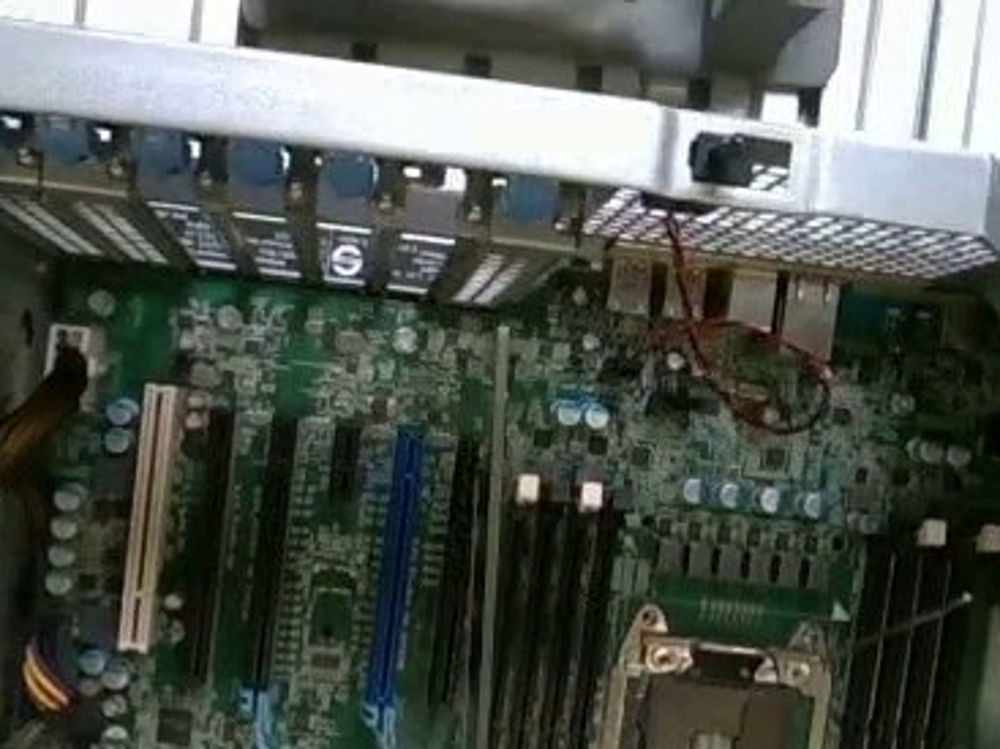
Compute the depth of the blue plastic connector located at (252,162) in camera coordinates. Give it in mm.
~232 mm
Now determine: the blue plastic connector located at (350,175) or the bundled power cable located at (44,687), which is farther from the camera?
the bundled power cable
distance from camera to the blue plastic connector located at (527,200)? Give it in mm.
~237 mm
